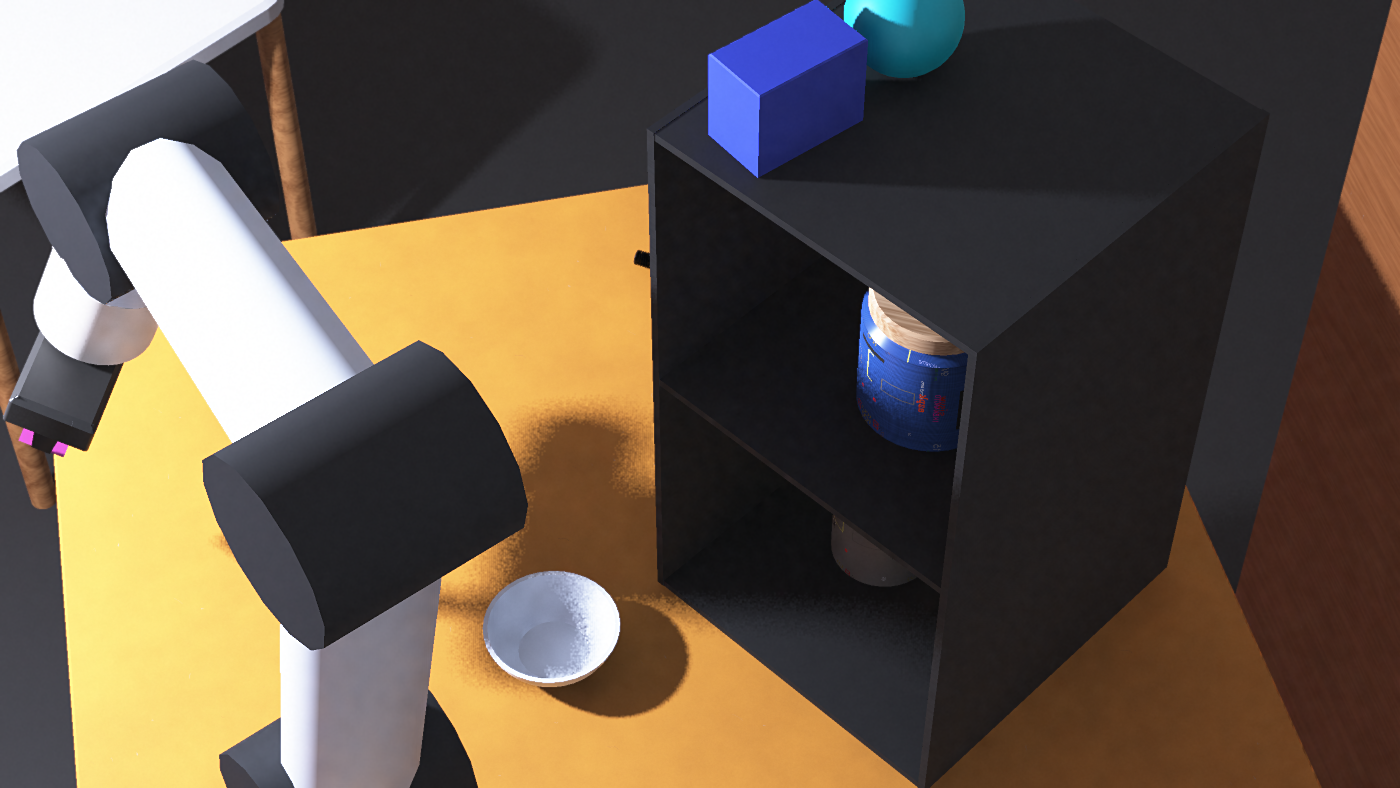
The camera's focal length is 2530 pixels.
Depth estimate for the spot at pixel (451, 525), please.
113 cm
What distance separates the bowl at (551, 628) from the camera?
166 cm
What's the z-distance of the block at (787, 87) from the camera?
132 cm
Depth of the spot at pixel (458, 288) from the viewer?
187 cm
